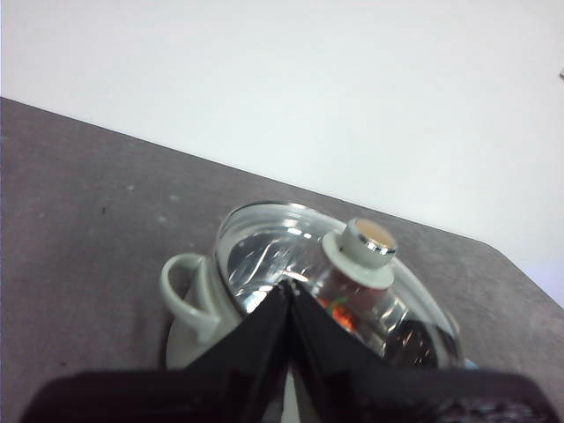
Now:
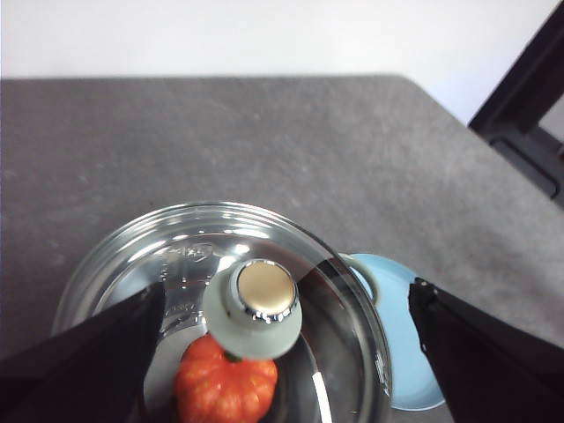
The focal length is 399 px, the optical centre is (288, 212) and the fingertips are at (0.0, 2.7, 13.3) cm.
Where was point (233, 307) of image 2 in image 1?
[348, 238]
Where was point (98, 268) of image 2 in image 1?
[244, 221]
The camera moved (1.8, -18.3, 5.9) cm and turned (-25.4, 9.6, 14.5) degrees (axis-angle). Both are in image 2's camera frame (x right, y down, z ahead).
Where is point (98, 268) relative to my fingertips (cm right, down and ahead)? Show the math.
Match in image 1: (244, 221)
Lens distortion: small
Without the rotation = (244, 221) rotated by (25.4, -9.6, -14.5) degrees = (147, 54)
Shift in y = 54 - 268 = -214 px
Pixels from centre = 54 - 212 = -158 px
Depth = (focal length × move down - pixels from centre × move ahead) / shift = (399 × (-18.3) - (-158) × 5.9) / (-214) = (-7301.7 - (-932.2)) / (-214) = -6369.5 / (-214) = 29.8 cm
Right of the camera = (x - centre x) × depth / focal length = (98 - 288) × 29.8 / 399 = -14.2 cm
Down from the camera = (y - centre y) × depth / focal length = (268 - 212) × 29.8 / 399 = 4.2 cm
Offset = (right, down, depth) - fingertips = (-14.2, 4.2, 29.8) - (0.0, 2.7, 13.3) = (-14.2, 1.5, 16.5) cm
Would the fingertips close on that exact spot? no
